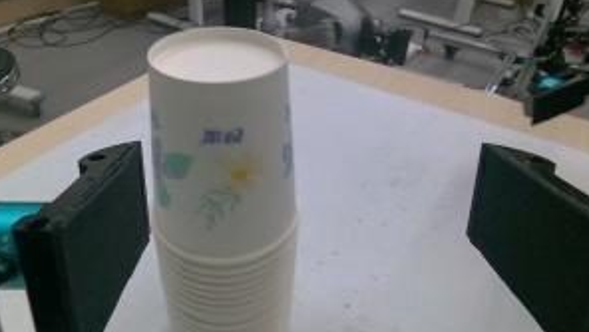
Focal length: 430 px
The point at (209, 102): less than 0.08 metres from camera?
no

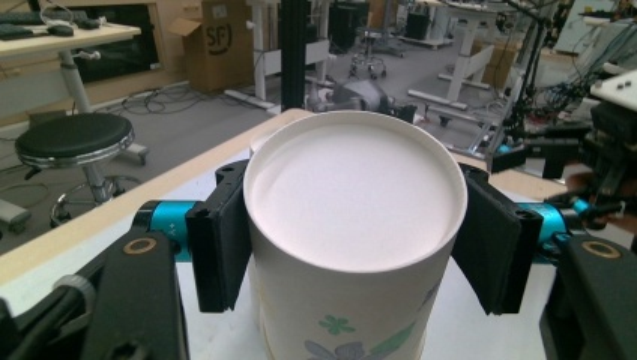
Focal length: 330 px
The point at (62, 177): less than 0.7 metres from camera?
no

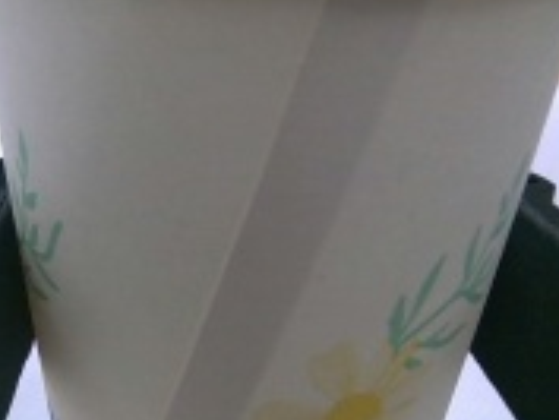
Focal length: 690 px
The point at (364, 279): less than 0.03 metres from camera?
no

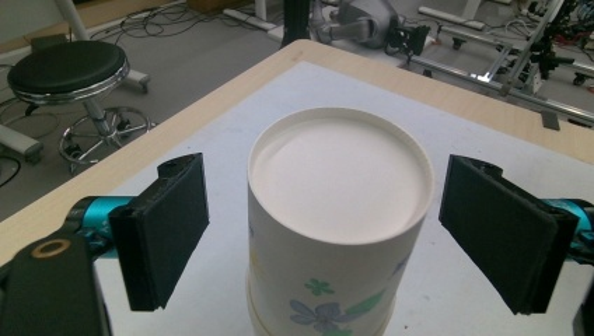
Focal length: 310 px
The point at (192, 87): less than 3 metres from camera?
yes

